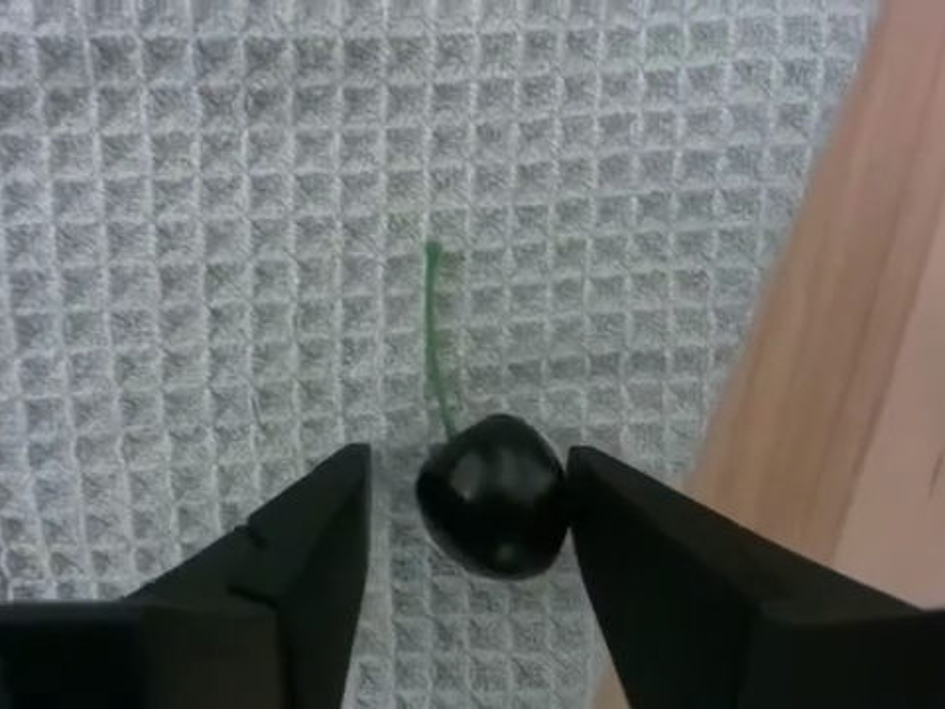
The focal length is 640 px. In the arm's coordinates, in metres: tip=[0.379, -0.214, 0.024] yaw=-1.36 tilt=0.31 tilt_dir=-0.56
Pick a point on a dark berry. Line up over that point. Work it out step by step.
Dark berry: at (495, 491)
Going straight down, the gripper lands at: (471, 468)
Offset right in the picture ≈ 0.000 m
Offset up in the picture ≈ -0.001 m
Picture right, in the arm's axes = (cos(yaw), sin(yaw)) = (cos(-1.36), sin(-1.36)) = (0.209, -0.978)
Picture up, in the arm's axes = (-sin(yaw), cos(yaw)) = (0.978, 0.209)
Move = offset right × picture right + offset up × picture up = 0.000 × (0.209, -0.978) + (-0.001) × (0.978, 0.209) = (-0.001, 0.000) m
Goal = tip + move = (0.379, -0.214) + (-0.001, 0.000) = (0.378, -0.214) m
Distance to move = √((-0.001)² + 0.000²) = 0.001 m
Already lined up (within 0.02 m)? 0.001 < 0.02, so yes
